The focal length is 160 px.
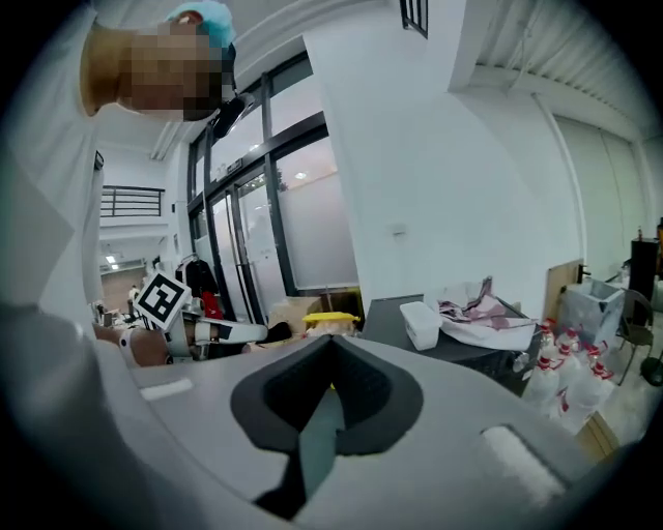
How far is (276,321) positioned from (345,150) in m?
1.67

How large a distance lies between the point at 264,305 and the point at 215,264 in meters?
1.21

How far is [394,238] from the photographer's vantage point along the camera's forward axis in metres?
1.12

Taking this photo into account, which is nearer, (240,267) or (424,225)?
(424,225)

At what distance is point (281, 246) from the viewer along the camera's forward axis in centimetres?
181.8

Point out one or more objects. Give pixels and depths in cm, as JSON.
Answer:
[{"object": "white tub", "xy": [424, 323], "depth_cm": 35.4}, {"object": "dark table", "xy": [454, 351], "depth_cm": 31.8}]

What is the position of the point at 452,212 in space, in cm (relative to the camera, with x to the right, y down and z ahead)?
(87.7, -34.4, 92.9)

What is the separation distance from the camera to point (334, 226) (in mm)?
1586

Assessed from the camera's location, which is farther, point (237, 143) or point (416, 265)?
point (237, 143)

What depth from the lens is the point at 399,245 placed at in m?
1.11

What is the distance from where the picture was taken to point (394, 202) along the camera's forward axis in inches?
42.46

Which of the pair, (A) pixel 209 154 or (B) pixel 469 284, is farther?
(A) pixel 209 154

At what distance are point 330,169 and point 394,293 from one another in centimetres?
136.2

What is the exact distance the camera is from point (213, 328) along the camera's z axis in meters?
0.17

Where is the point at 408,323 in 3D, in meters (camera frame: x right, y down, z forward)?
(0.221, 0.176, 0.395)

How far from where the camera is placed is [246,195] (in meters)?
1.97

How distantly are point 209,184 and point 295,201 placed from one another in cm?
181.0

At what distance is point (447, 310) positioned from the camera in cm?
42.1
